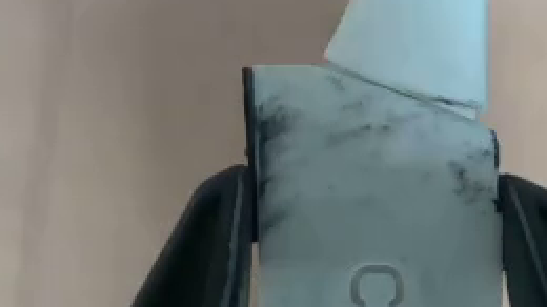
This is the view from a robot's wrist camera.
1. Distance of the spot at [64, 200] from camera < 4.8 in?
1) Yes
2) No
2
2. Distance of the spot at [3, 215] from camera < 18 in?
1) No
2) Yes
2
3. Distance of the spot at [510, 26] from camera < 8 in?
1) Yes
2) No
2
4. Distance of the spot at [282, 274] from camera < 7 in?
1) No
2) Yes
2
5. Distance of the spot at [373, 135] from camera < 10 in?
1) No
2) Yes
2
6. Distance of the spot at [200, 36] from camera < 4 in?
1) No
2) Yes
1
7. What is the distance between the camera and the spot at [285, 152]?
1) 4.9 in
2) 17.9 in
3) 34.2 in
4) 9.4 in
1
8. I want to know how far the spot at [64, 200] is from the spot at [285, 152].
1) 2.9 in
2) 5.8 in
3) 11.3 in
2
